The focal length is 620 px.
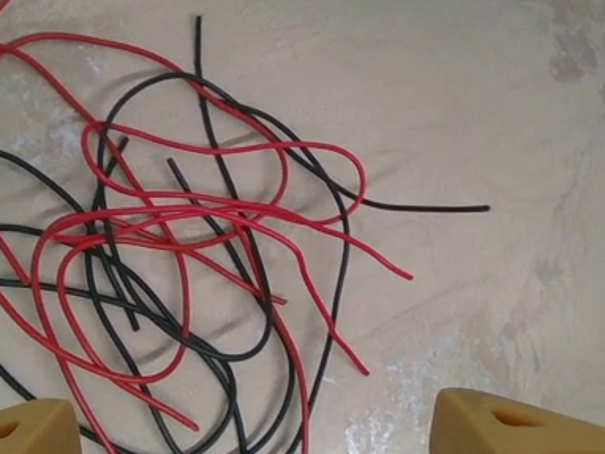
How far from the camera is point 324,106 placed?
0.36m

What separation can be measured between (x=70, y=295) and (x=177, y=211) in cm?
6.3

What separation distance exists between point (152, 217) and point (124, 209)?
0.082ft

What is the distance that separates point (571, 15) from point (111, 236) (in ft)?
1.34

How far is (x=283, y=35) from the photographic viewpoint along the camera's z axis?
0.36m

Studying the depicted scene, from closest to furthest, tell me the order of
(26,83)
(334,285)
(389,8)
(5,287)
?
(5,287) → (26,83) → (334,285) → (389,8)

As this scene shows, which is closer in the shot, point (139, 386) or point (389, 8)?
point (139, 386)

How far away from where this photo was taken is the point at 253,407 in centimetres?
30.4

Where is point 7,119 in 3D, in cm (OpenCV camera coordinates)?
(-13.9, -5.0, 27.5)

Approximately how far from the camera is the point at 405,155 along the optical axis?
0.38m

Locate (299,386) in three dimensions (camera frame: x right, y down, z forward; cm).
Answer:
(-0.2, 8.1, 32.0)

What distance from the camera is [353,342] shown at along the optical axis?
338 mm

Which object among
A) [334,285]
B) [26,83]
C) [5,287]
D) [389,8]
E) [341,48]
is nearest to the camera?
[5,287]

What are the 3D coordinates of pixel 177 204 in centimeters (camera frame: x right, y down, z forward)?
(-6.0, -1.1, 29.3)

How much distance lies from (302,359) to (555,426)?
0.809ft

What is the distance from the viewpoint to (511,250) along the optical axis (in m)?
0.41

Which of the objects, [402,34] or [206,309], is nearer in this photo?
[206,309]

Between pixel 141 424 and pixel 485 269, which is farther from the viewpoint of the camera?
pixel 485 269

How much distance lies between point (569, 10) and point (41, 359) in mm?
461

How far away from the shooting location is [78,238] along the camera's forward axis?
10.75 inches

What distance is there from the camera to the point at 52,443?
83 mm

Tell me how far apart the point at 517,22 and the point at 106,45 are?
1.014ft

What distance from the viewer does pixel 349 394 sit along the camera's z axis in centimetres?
33.1
